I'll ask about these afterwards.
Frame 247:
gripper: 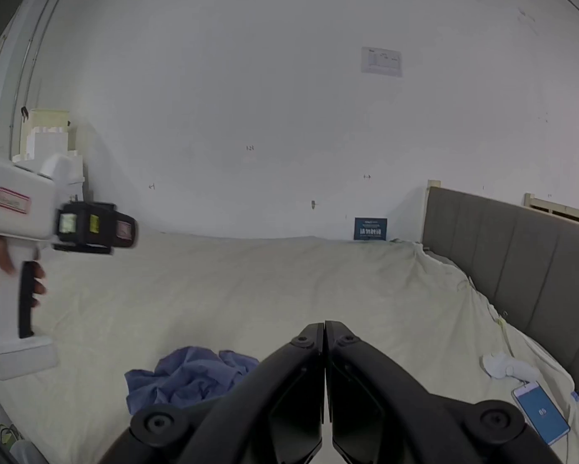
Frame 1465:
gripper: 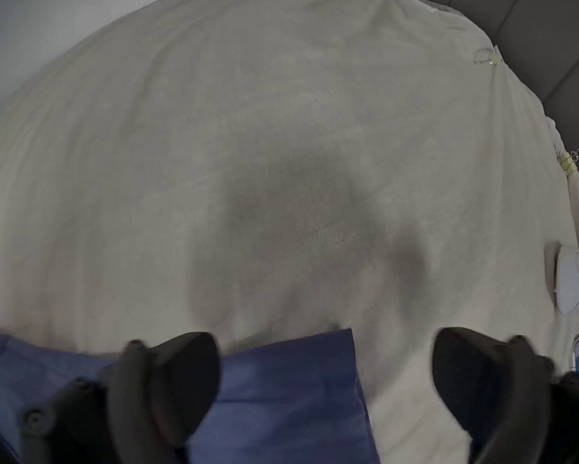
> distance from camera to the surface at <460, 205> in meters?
0.141 meters.
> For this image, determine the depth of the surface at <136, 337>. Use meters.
0.129 meters.
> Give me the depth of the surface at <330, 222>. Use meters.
0.144 meters.
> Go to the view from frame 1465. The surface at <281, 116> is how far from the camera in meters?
0.174 meters.
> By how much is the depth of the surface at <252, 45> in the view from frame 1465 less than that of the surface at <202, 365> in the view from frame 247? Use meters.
0.083 meters.
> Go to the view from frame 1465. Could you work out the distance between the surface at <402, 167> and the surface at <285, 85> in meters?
0.126 meters.
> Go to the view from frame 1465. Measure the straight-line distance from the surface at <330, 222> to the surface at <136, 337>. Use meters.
0.149 meters.
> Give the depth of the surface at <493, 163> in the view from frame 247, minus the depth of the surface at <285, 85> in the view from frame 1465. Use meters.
0.817 meters.
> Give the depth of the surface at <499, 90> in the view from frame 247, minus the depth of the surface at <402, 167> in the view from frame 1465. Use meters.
0.713 meters.
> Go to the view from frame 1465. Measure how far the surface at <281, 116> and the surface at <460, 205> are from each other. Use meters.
0.154 meters.
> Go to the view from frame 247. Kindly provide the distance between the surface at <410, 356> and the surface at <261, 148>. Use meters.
1.099 meters.
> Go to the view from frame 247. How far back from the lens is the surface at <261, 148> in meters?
1.169 meters.
